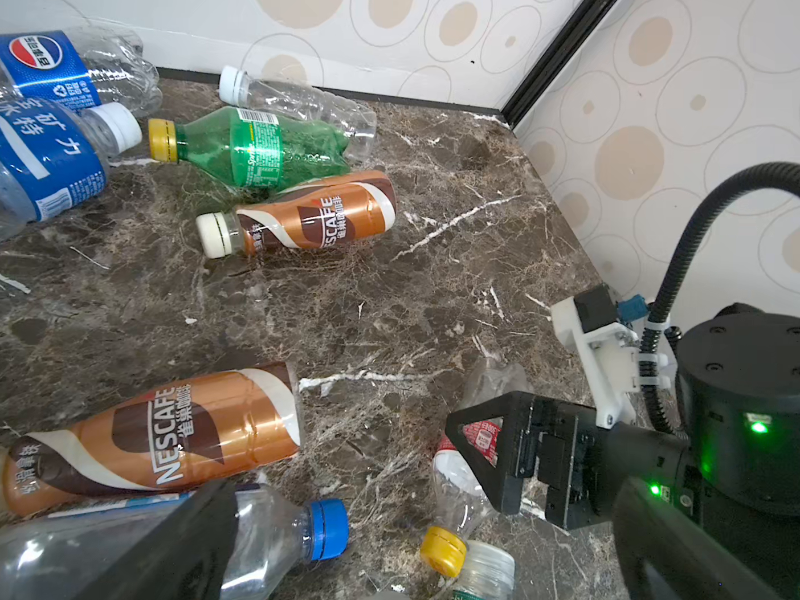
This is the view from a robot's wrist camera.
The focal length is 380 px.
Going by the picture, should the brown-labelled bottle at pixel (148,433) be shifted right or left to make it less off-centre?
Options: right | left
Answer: right
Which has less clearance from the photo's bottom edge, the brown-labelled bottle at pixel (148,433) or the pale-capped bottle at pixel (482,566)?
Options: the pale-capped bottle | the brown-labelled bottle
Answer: the pale-capped bottle
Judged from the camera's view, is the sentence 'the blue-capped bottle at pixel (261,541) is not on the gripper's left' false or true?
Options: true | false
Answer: false
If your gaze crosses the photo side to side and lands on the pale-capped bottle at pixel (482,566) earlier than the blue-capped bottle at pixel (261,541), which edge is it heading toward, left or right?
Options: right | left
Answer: left
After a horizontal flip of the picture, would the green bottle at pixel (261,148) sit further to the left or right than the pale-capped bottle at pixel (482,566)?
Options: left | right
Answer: right
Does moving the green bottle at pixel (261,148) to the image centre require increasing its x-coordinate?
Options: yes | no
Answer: yes
